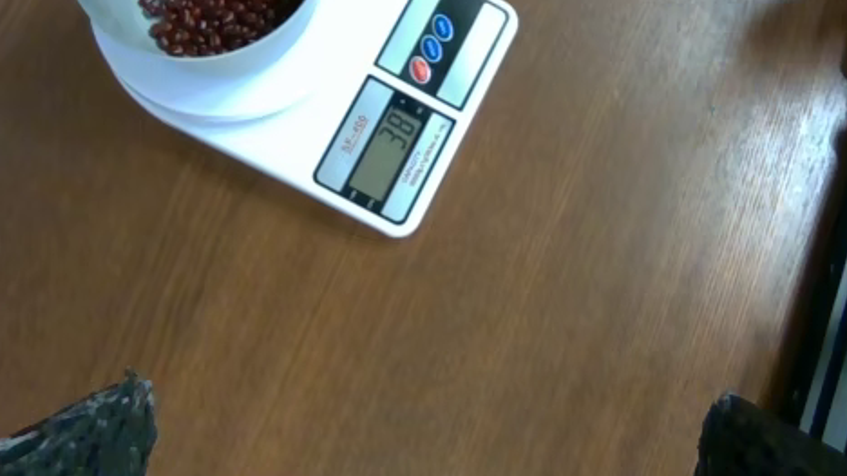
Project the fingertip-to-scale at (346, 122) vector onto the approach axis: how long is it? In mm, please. 241
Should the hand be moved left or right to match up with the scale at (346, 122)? left
